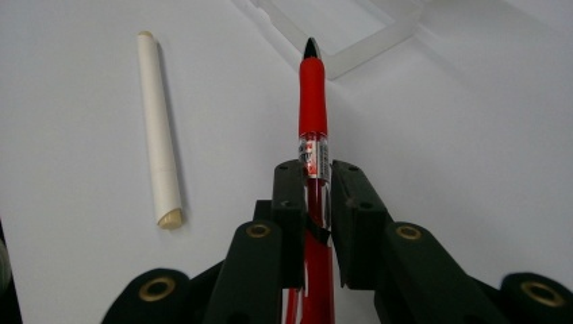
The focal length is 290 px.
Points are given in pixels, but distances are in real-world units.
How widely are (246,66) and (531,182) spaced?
0.545 ft

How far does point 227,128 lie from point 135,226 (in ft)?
0.230

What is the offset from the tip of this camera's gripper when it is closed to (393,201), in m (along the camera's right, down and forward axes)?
(0.042, 0.012, 0.026)

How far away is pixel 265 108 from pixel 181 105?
0.053 metres

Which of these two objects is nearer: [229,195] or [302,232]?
[302,232]

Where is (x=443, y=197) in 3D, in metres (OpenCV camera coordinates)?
(0.074, 0.017, 0.136)

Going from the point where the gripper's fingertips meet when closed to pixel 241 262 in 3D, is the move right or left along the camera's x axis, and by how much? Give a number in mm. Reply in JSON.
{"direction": "left", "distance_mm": 17}

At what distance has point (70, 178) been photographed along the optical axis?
166 millimetres

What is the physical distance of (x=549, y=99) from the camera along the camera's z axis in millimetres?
155

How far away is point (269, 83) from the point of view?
0.595ft

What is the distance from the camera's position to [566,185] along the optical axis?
0.133 metres

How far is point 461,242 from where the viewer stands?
0.126 m

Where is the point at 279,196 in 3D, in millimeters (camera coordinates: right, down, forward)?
(-2, 9, 75)

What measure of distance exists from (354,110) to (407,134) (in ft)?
0.103

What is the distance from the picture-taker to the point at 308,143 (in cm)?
9.4

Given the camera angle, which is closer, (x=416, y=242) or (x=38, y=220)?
(x=416, y=242)

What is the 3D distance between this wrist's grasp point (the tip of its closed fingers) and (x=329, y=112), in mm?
66

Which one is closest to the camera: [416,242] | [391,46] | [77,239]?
[416,242]

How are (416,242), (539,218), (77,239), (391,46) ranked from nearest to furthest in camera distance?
(416,242) → (539,218) → (77,239) → (391,46)

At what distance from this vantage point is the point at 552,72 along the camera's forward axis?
16.3 cm

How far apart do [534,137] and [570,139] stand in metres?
0.015

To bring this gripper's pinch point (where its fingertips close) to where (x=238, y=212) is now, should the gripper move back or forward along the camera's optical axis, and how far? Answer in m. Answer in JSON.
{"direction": "forward", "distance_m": 0.032}

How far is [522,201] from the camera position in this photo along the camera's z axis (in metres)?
0.131

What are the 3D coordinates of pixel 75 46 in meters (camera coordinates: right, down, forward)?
(-0.161, -0.088, 0.222)

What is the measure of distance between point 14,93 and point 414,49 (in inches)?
10.71

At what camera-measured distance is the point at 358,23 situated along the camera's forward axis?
0.197m

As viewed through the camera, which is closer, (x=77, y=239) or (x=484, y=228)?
(x=484, y=228)
